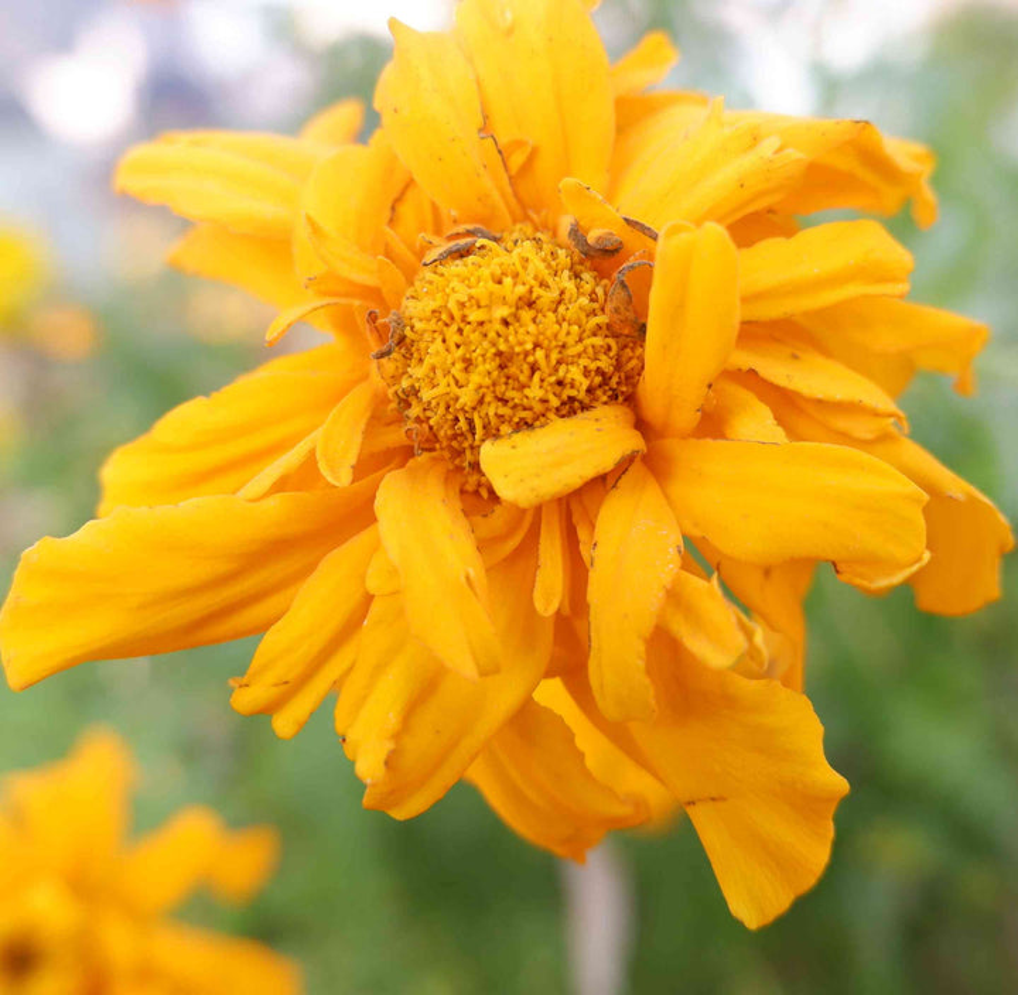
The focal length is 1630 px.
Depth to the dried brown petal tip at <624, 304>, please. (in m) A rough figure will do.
The camera is 0.11 m from the dried brown petal tip at <624, 304>.
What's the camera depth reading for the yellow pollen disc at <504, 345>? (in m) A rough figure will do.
Maybe 0.11 m.
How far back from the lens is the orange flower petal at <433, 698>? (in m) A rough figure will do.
About 0.10 m from the camera.
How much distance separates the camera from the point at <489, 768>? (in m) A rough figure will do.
Roughly 0.11 m.
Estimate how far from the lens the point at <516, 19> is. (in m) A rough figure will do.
Depth: 0.11 m.
